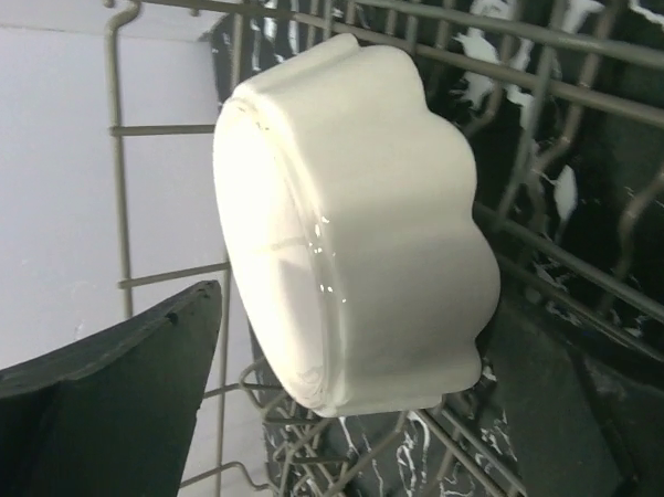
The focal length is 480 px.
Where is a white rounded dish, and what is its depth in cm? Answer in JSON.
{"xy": [365, 264], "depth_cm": 10.4}
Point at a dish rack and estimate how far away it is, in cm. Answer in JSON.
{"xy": [514, 226], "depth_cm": 15.7}
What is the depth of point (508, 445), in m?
0.174
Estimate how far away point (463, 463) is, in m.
0.188
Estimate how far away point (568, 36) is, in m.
0.129
